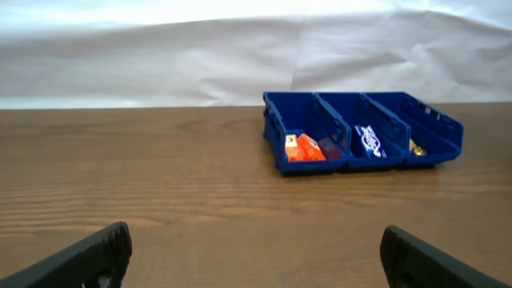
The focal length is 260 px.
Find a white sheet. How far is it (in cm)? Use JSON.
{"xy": [122, 53], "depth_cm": 52.4}
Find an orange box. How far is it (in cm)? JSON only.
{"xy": [314, 154], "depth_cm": 40.7}
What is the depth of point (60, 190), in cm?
35.5
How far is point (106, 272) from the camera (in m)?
0.088
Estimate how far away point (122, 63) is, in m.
0.536
